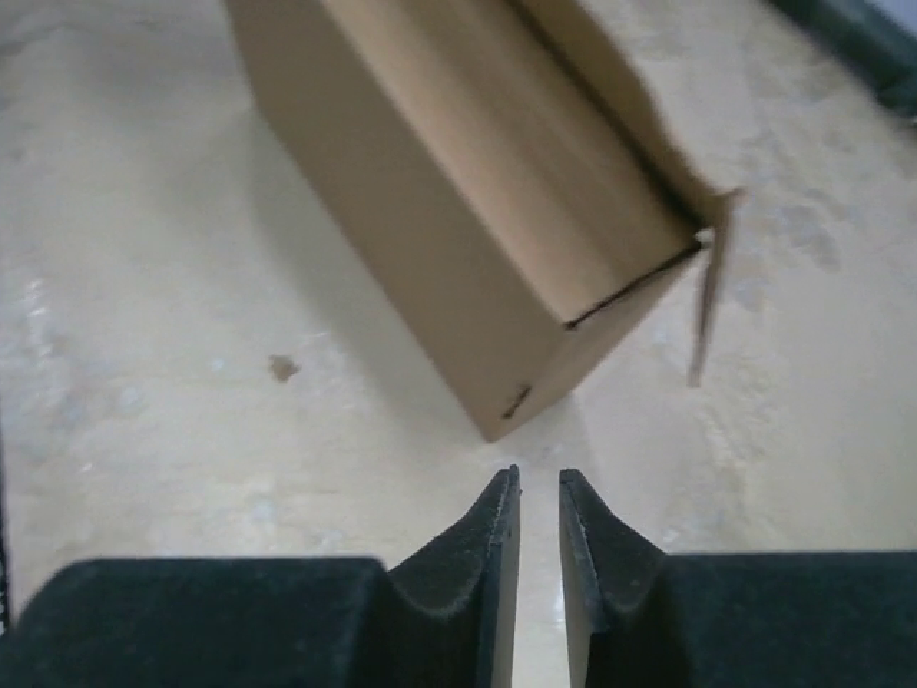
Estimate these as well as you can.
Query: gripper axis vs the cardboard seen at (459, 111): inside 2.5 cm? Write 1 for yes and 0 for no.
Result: 0
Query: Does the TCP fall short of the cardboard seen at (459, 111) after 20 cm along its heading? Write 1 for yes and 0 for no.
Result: 0
